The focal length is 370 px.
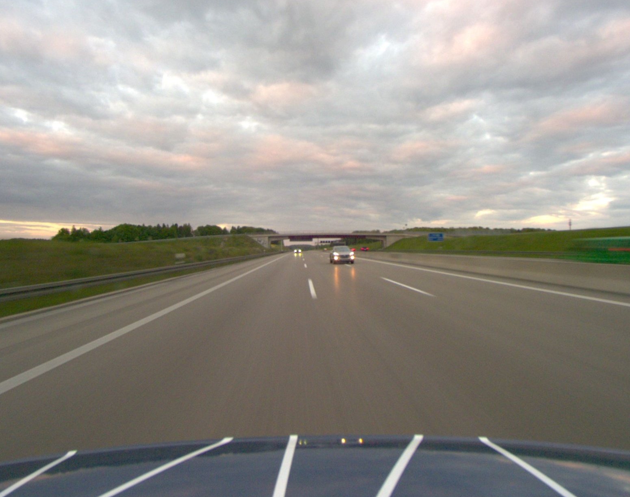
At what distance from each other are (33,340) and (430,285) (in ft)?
43.5

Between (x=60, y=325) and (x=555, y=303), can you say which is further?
(x=555, y=303)

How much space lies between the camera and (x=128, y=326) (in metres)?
8.11

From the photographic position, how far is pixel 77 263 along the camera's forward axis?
54.1 ft

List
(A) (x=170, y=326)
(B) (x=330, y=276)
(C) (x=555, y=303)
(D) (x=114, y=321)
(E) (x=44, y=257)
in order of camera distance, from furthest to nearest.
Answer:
(B) (x=330, y=276), (E) (x=44, y=257), (C) (x=555, y=303), (D) (x=114, y=321), (A) (x=170, y=326)

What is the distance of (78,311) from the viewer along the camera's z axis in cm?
1030

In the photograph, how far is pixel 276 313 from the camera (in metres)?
9.42

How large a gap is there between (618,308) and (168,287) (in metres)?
15.7

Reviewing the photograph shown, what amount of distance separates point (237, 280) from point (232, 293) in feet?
18.2

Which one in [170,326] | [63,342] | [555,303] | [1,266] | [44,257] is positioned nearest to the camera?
[63,342]

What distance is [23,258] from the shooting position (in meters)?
13.8

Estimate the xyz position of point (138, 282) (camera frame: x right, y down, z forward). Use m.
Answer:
(-8.27, 1.60, 16.78)

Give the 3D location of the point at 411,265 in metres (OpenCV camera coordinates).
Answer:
(7.56, 1.36, 29.86)

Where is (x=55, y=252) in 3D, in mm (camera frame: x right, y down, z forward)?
(-11851, 163, 16160)

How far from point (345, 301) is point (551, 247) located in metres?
47.5

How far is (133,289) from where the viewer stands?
49.8ft

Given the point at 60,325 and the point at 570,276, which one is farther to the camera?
the point at 570,276

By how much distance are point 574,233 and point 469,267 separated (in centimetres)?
3741

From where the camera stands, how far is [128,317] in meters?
9.23

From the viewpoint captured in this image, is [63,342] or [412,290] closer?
[63,342]

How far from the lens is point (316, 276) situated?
68.7ft

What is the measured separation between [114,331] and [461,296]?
385 inches

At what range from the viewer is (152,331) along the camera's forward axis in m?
7.60
